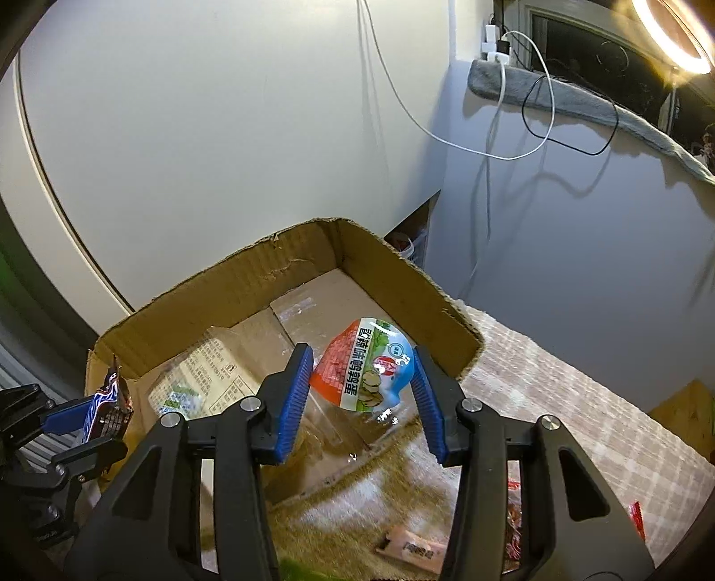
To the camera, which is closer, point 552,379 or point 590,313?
point 552,379

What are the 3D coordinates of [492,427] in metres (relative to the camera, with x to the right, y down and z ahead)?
(0.039, 0.042, 0.065)

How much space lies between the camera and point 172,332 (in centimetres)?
19.5

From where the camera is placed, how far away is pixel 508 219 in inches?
21.66

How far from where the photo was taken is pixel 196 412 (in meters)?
0.137

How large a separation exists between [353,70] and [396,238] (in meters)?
0.447

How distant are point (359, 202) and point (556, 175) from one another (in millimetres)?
398

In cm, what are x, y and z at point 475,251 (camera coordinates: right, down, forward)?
(30.1, -8.1, 66.9)

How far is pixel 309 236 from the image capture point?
23.5cm

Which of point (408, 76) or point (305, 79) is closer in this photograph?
point (305, 79)

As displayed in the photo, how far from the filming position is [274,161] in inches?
10.13

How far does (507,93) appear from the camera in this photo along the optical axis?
1.195ft

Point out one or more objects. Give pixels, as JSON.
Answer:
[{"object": "flat clear printed packet", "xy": [206, 381]}]

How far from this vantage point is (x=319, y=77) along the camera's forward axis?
0.238m

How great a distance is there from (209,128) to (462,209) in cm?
58.3

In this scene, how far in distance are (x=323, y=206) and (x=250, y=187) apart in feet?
0.386

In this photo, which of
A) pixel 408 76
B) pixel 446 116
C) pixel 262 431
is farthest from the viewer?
pixel 446 116

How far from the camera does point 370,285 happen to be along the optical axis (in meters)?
0.236
